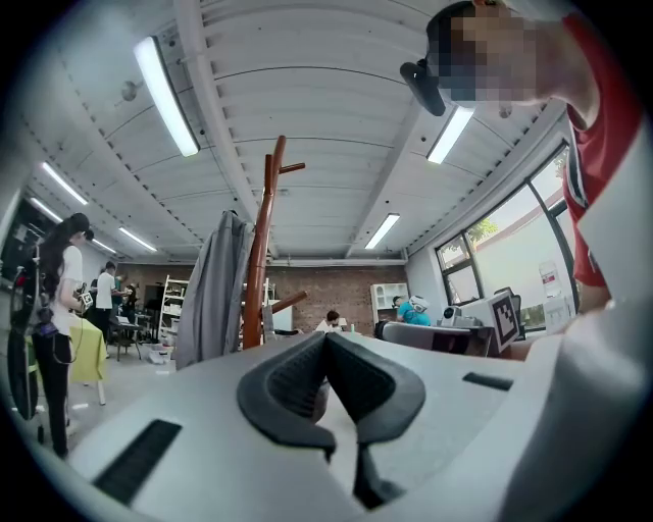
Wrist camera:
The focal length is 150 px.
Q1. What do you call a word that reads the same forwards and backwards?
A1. A word that reads the same in both directions is called a palindrome.

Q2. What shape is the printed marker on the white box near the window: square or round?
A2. Square

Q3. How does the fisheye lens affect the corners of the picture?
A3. They are dark and vignetted

Q4. Can you tell how far the spot at pixel (270, 294) is from the camera? Measure in metres. Number only.
A4. 3.63

Q5. Work out how far the spot at pixel (437, 309) is from the camera's viewpoint. Measure in metres. Number only.
A5. 3.06

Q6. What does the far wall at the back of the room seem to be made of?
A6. Brick

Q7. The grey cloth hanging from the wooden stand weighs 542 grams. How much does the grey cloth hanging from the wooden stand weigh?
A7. The grey cloth weighs 542 grams.

Q8. Which is further into the scene, the coat rack seen at (260, 254) or the spot at pixel (190, 236)?
A8. spot at pixel (190, 236)

Q9. Which has more distance from the camera: the spot at pixel (290, 321) or the spot at pixel (245, 204)?
A9. spot at pixel (290, 321)

